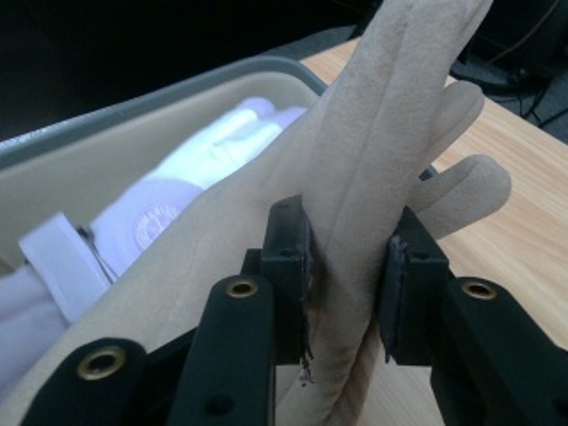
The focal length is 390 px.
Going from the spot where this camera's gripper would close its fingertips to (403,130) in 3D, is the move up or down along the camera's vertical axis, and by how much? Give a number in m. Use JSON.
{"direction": "up", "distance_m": 0.027}

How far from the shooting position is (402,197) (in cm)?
8.8

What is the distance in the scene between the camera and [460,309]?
0.215ft

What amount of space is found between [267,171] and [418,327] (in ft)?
0.19

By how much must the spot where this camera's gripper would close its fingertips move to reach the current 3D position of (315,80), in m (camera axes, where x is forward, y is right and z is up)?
(0.173, 0.010, 0.107)

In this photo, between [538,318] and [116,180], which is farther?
[116,180]

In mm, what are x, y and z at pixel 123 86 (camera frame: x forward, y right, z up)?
(1164, -478, 379)

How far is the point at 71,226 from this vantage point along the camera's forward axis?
21.1 centimetres

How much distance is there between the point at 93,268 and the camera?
0.658ft

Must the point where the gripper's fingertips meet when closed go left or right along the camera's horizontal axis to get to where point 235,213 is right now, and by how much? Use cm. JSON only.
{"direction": "left", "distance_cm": 2.6}

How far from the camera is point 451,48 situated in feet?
0.26

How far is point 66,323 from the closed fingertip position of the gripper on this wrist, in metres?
0.15

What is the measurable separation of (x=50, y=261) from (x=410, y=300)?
7.57 inches

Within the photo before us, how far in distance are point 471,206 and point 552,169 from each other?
283 millimetres

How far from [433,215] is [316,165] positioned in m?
0.05

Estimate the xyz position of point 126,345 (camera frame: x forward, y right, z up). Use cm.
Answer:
(6.3, -2.5, -2.2)

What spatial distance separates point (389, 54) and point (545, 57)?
1521mm

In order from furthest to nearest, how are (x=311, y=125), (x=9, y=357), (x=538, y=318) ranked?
(x=538, y=318) > (x=9, y=357) > (x=311, y=125)

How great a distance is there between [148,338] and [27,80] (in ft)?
3.94

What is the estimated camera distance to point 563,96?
4.492ft

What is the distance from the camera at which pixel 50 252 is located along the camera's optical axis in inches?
8.04

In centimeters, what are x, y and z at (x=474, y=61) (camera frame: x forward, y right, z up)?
(135.9, 69.0, 54.9)

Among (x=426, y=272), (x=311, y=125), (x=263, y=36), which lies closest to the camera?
(x=426, y=272)

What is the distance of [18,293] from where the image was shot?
201 mm

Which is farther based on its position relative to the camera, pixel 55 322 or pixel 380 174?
pixel 55 322

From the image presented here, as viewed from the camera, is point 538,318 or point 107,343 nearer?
point 107,343

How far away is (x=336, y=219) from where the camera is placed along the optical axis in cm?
9.3
